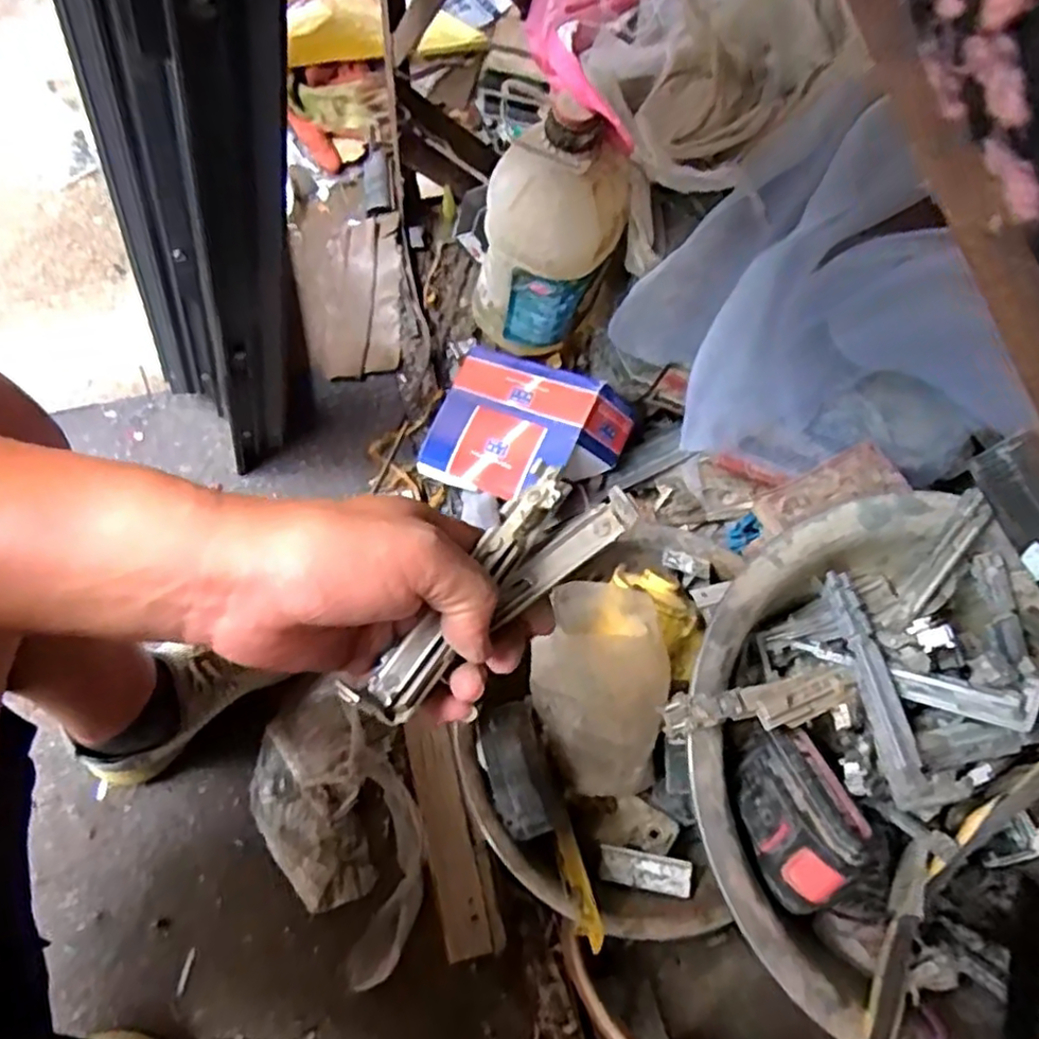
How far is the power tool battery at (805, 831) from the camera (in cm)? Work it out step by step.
Edges: (743, 741), (845, 895)
Physical size ≈ 12.1 cm
Apparent size = √((845 - 743)² + (895 - 741)²) = 185 px
Focal length ≈ 730 px
Distance = focal length × physical size / apparent size = 730 × 12.1 / 185 = 47.7 cm
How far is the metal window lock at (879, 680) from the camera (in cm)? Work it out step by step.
Edges: (840, 572), (914, 811)
Physical size ≈ 17.5 cm
Apparent size = √((914 - 840)² + (811 - 572)²) = 250 px
Distance = focal length × physical size / apparent size = 730 × 17.5 / 250 = 51.1 cm
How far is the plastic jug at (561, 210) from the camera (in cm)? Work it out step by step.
Edges: (602, 120), (485, 338)
Physical size ≈ 27.2 cm
Apparent size = √((602 - 485)² + (338 - 120)²) = 247 px
Distance = focal length × physical size / apparent size = 730 × 27.2 / 247 = 80.4 cm
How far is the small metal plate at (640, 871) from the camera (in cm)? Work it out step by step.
Edges: (599, 862), (692, 881)
Physical size ≈ 9.1 cm
Apparent size = √((692 - 599)² + (881 - 862)²) = 95 px
Distance = focal length × physical size / apparent size = 730 × 9.1 / 95 = 69.9 cm
